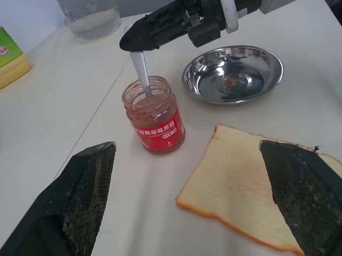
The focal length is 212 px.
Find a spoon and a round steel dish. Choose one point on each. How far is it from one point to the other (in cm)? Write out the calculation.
Spoon: at (141, 72), depth: about 22.4 cm
Round steel dish: at (233, 72), depth: about 32.1 cm
Offset across the image: about 12.9 cm
Depth offset = 32.1 - 22.4 = 9.7 cm
Total distance = sqrt(offset across the image^2 + depth offset^2) = sqrt(12.9^2 + 9.7^2) = 16.1 cm
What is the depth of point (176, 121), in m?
0.229
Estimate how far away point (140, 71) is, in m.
0.224
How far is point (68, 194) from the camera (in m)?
0.059
